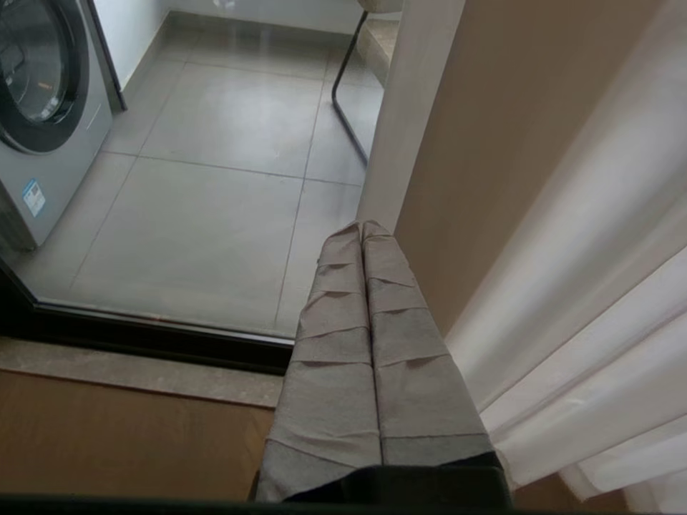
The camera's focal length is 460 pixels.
### Could you estimate how far the spot at pixel 306,242 is from the camera?
134.8 cm.

### Give the 3D distance separating the spot at pixel 110,414 and the spot at pixel 112,435.
4.8 cm.

### How much distance separates the camera from the spot at pixel 112,435?
99.1 cm.

### camera to the spot at pixel 209,446 distance pls
101.0 cm.

### camera to the spot at pixel 136,360 distance pls
108.7 cm.

